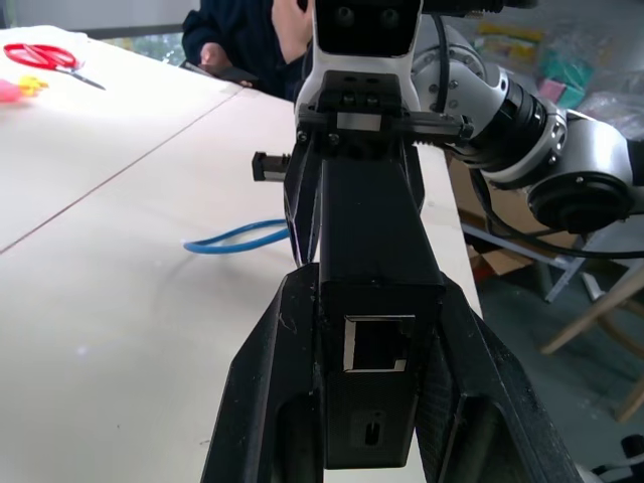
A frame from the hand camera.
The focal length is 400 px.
Which is closer: pixel (x=617, y=292), pixel (x=462, y=415)?
Pixel (x=462, y=415)

Along the viewing direction, how far away is pixel (x=556, y=167) in cm?
Roughly 27.0 cm

What's the depth of pixel (x=81, y=110) in this frame in cm?
Roughly 48.2 cm

From this vantage point, how far off is pixel (x=174, y=245) in cm?
Roughly 32.7 cm

please estimate depth for pixel (x=331, y=384)
Answer in cm.
Roughly 7.4 cm

